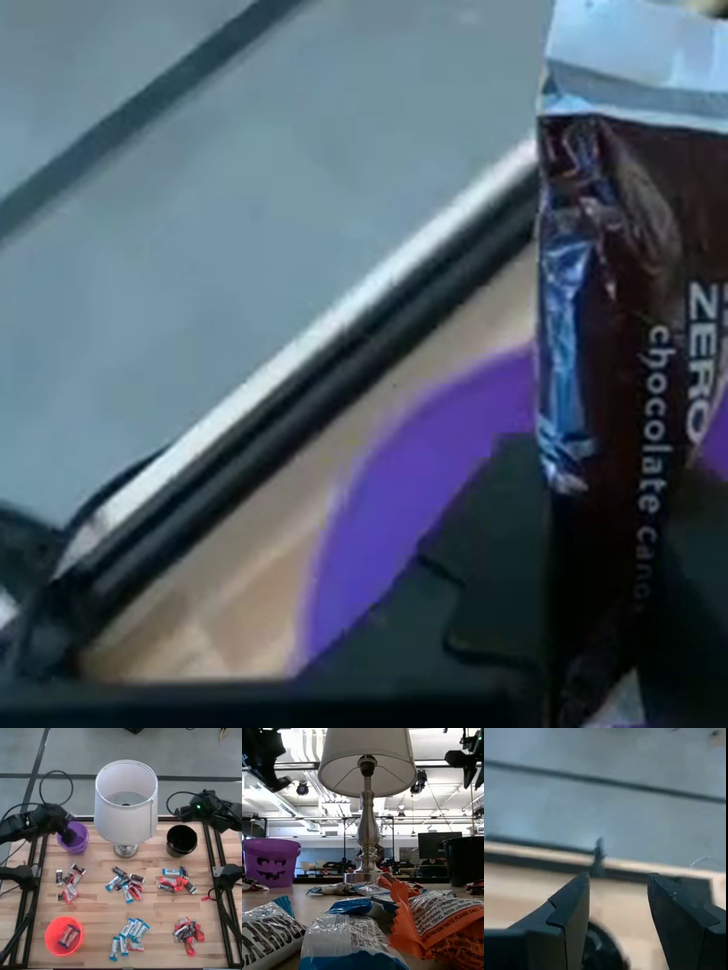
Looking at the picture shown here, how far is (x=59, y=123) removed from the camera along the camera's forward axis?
1756 mm

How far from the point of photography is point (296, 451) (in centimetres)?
41.0

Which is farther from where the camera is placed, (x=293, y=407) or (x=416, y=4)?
(x=416, y=4)

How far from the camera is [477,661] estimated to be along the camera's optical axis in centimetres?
6.1

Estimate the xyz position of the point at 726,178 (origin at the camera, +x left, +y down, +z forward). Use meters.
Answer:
(-0.027, -0.014, 0.070)

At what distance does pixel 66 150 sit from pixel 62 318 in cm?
32.2

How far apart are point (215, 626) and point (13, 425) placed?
4.025 feet

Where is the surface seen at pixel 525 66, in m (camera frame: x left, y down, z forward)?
(-0.246, -0.452, 1.453)

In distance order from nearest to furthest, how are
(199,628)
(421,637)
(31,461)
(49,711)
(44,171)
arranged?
(49,711)
(421,637)
(199,628)
(31,461)
(44,171)

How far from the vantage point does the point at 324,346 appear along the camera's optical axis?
0.407 metres

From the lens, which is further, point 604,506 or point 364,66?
point 364,66

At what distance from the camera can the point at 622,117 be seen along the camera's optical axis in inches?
2.77

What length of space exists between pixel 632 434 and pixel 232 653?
336 mm

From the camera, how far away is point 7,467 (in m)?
1.513

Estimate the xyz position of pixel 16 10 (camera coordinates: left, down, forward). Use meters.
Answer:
(0.642, -0.665, 1.909)

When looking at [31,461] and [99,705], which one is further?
[31,461]

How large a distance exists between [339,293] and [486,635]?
4.459ft

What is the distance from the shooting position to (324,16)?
1.640 meters

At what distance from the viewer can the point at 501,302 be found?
0.404m

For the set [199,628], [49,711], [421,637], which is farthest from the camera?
[199,628]

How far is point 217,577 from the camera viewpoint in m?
0.404

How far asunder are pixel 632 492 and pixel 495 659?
0.025 meters
